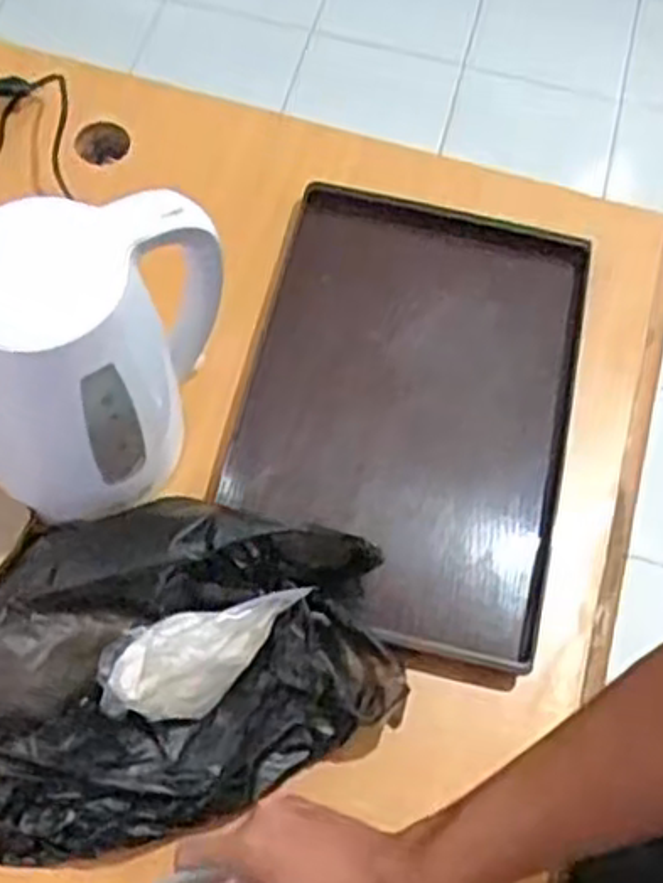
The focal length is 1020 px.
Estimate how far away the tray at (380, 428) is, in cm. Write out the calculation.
Opposite edges: (484, 218), (392, 644)
True span ≈ 33.3 cm
Span in pixels = √((484 − 392)² + (644 − 218)²) = 436 px
Distance = focal length × true span / span in pixels = 1020 × 33.3 / 436 = 77.9 cm
